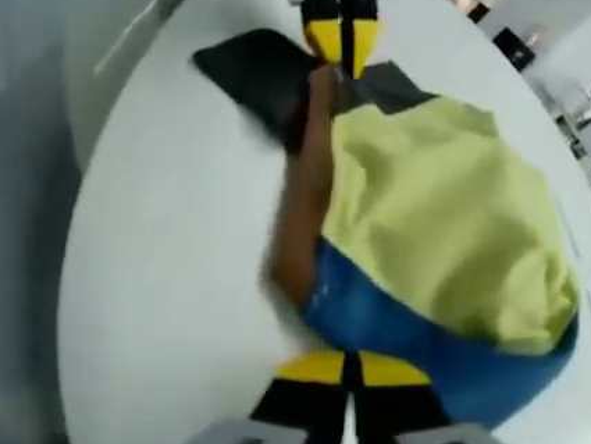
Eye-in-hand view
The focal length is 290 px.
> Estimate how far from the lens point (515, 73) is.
Its depth is about 0.810 m.
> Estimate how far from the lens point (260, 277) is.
Its depth is about 0.131 m.
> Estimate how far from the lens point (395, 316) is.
Its depth is about 0.136 m.
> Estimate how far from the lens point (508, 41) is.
Its depth is about 1.667 m.
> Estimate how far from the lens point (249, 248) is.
Its depth is about 0.135 m.
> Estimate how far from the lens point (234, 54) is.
Its depth is about 0.193 m.
